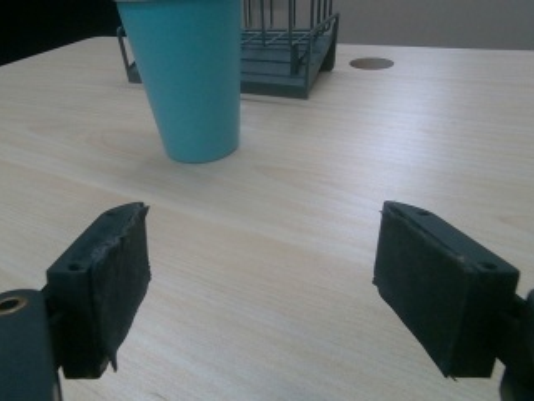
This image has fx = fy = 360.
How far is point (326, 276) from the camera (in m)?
0.176
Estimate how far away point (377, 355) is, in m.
0.141
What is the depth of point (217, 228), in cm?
21.2
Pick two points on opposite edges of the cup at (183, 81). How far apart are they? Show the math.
Physical span ≈ 6.6 cm
Edges: (142, 81), (239, 81)
Apparent span = 239 - 142 = 97 px
